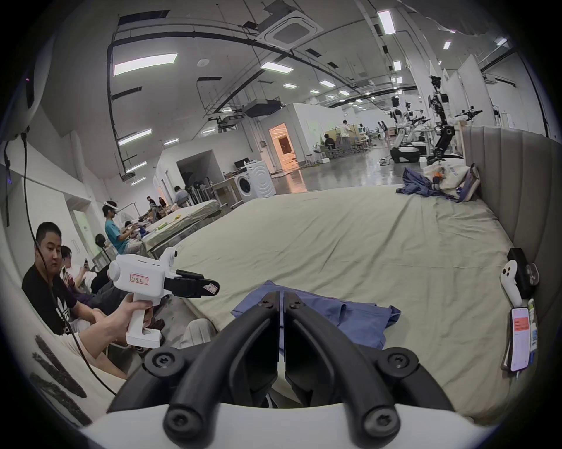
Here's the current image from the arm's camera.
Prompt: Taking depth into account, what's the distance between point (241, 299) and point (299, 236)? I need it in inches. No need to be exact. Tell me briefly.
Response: It comes to 15 in.

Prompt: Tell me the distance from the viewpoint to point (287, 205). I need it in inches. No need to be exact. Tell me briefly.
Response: Roughly 47 in from the viewpoint.

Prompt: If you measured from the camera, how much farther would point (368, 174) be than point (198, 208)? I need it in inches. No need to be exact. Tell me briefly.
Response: Approximately 35 in.

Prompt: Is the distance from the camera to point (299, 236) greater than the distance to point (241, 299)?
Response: Yes.

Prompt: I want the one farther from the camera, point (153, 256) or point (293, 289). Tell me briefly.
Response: Probably point (153, 256).

